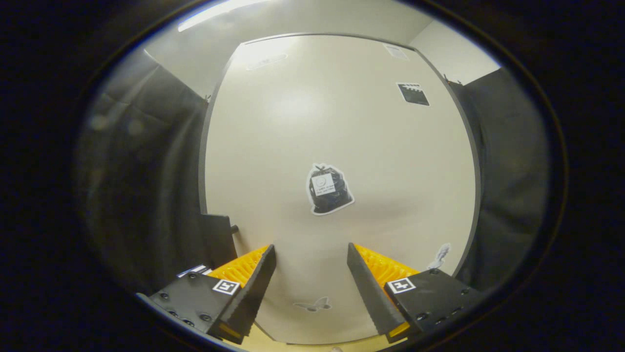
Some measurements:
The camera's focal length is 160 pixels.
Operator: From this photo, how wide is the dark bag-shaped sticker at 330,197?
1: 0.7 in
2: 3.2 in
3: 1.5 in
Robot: 3
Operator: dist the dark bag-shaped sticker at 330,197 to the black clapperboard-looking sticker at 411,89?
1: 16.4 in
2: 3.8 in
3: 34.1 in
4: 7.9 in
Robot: 4
